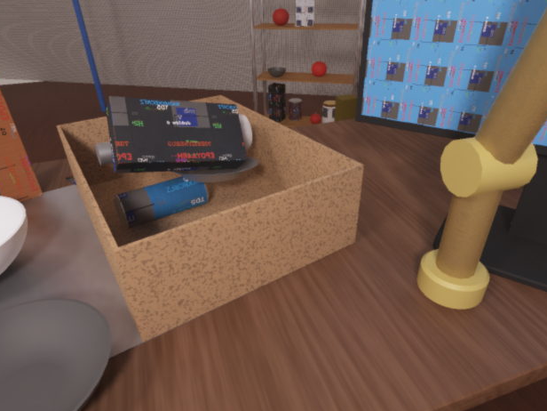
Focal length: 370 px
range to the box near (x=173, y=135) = 49.6 cm.
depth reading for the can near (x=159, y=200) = 55.0 cm.
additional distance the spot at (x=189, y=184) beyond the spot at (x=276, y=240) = 14.2 cm.
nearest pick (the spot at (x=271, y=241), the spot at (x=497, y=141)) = The spot at (x=497, y=141).
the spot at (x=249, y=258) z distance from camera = 42.1 cm.
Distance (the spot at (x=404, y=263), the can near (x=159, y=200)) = 35.7 cm.
